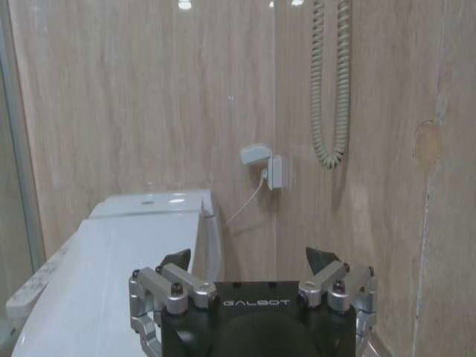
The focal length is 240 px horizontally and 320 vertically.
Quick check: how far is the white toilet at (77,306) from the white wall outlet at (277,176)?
Approximately 67.8cm.

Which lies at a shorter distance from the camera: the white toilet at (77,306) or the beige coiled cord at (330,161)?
The beige coiled cord.

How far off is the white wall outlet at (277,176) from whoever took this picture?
Approximately 92.4cm.

